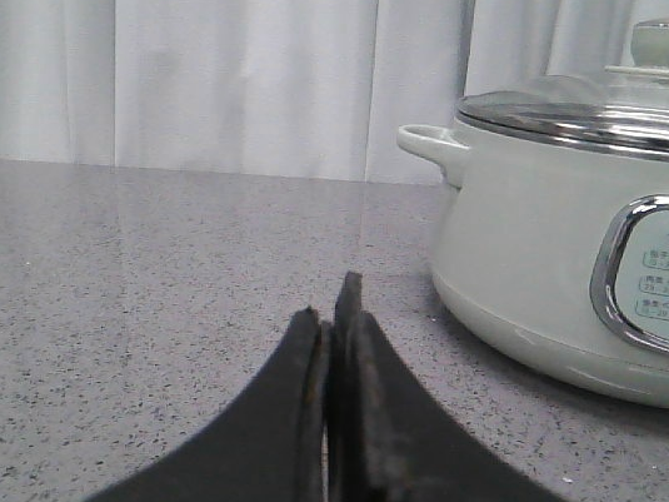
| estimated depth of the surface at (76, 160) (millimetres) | 787 |
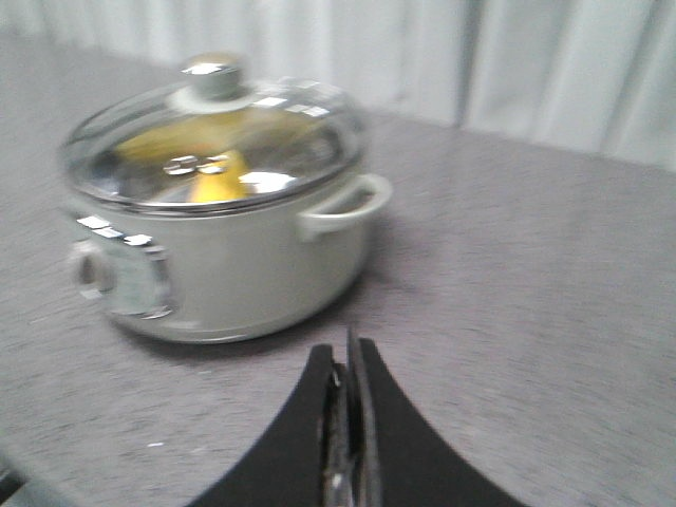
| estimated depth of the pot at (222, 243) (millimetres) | 344 |
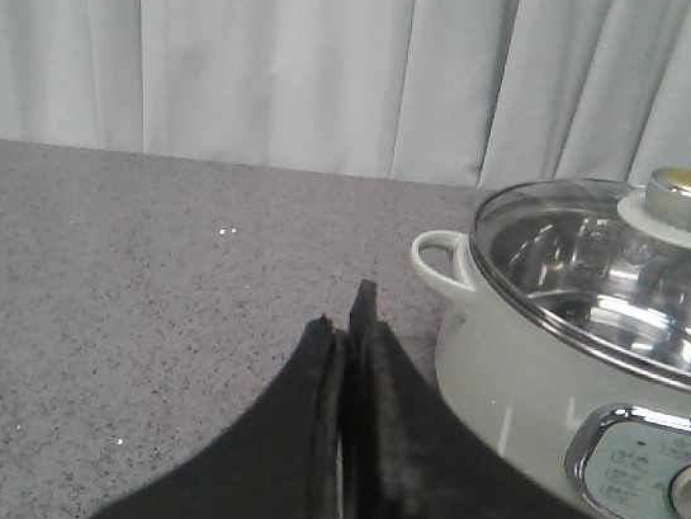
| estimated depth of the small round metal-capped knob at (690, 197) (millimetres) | 350 |
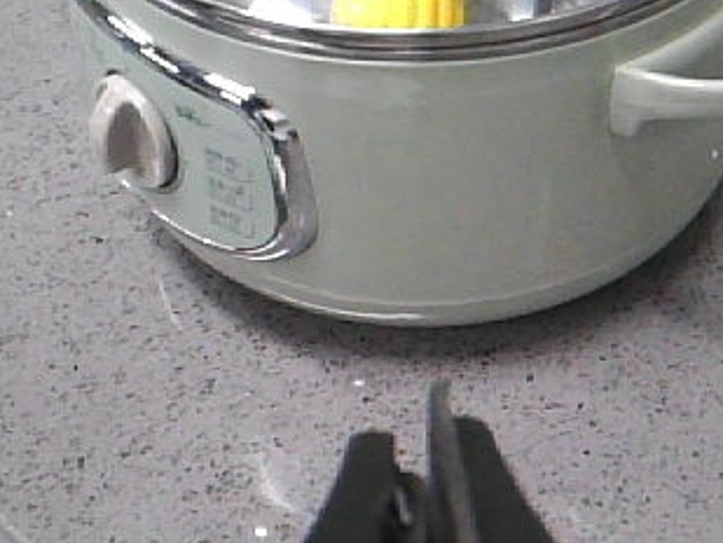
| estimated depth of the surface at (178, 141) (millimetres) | 357 |
